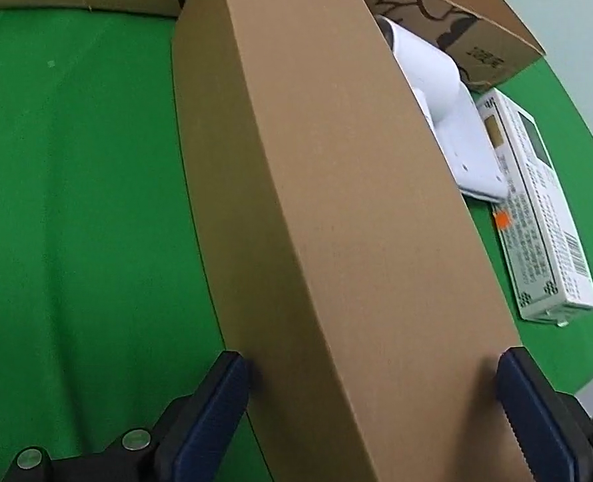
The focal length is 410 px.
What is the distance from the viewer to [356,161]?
12.7 cm

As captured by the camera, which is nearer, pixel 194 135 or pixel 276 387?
pixel 276 387

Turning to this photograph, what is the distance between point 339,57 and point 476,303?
0.106 meters

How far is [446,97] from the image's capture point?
218 millimetres

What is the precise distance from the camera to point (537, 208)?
228mm

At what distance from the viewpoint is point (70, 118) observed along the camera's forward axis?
14.0 cm

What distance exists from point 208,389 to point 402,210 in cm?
7.8

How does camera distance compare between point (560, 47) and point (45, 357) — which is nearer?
point (45, 357)

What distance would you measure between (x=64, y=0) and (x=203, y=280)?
159 millimetres

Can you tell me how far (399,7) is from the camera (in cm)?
22.0

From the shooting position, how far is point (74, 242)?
0.413ft

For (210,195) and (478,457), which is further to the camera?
(210,195)

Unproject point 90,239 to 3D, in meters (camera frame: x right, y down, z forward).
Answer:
(-0.072, -0.001, 0.129)

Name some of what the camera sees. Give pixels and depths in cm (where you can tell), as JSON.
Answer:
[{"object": "green table", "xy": [5, 217]}, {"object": "long brown cardboard box", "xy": [319, 183], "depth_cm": 11.6}]

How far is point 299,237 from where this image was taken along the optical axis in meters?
0.105

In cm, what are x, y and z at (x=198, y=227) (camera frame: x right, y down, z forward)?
(-3.7, -0.5, 15.1)

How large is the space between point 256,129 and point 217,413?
0.077 metres

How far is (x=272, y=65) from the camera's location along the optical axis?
0.130 meters
